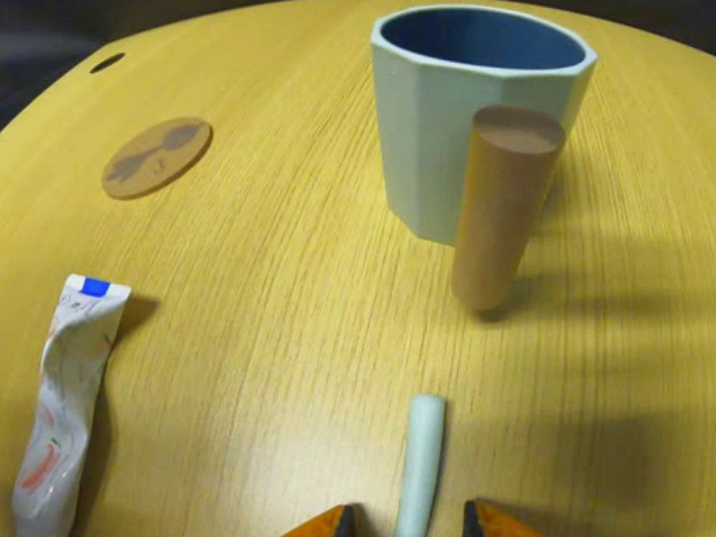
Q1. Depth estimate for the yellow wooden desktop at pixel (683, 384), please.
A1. 140mm

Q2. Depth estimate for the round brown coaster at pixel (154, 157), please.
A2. 264mm

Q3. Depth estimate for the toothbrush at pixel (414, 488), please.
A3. 129mm

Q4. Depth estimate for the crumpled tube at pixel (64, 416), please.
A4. 151mm

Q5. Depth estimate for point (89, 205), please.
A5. 255mm

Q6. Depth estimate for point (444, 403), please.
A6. 148mm

